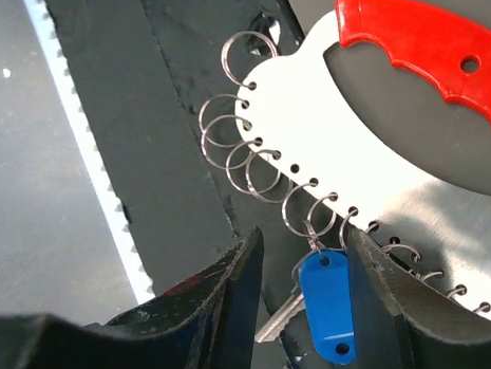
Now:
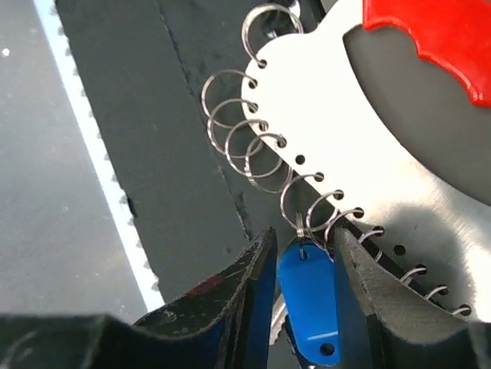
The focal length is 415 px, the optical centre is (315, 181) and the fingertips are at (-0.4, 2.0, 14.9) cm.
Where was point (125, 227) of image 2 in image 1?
[120, 233]
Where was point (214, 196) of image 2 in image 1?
[205, 200]
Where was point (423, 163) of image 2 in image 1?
[406, 158]
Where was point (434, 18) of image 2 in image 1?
[402, 30]
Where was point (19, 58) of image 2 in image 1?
[20, 79]
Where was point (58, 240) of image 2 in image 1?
[56, 249]
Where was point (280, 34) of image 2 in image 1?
[264, 53]
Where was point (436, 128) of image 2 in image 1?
[414, 126]
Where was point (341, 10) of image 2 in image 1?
[319, 30]
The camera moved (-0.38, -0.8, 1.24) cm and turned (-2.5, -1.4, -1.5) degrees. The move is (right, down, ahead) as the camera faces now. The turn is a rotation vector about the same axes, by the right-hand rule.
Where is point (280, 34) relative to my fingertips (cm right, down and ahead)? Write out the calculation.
Match in image 1: (264, 53)
Lens distortion: small
Corrected for the turn = (264, 53) rotated by (2.5, 1.4, 1.5) degrees = (277, 32)
Parallax in x = 277 − 280 = -3 px, too small to triangulate
Depth by eye ≈ 16.3 cm
Right of the camera = (x − centre x) × depth / focal length = (280 − 315) × 16.3 / 415 = -1.4 cm
Down from the camera = (y − centre y) × depth / focal length = (34 − 181) × 16.3 / 415 = -5.8 cm
From the fingertips = (right, down, depth) − fingertips = (-1.4, -5.8, 16.3) − (-0.4, 2.0, 14.9) = (-1.0, -7.8, 1.4) cm
Between the fingers? no
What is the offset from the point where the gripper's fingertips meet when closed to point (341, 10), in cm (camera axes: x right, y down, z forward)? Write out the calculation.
Match in image 1: (319, 30)
Lens distortion: small
Corrected for the turn = (319, 30) rotated by (2.5, 1.4, 1.5) degrees = (334, 9)
Parallax in x = 334 − 341 = -7 px, too small to triangulate
Depth by eye ≈ 15.2 cm
Right of the camera = (x − centre x) × depth / focal length = (341 − 315) × 15.2 / 415 = 1.0 cm
Down from the camera = (y − centre y) × depth / focal length = (10 − 181) × 15.2 / 415 = -6.3 cm
From the fingertips = (right, down, depth) − fingertips = (1.0, -6.3, 15.2) − (-0.4, 2.0, 14.9) = (1.4, -8.3, 0.3) cm
Between the fingers? no
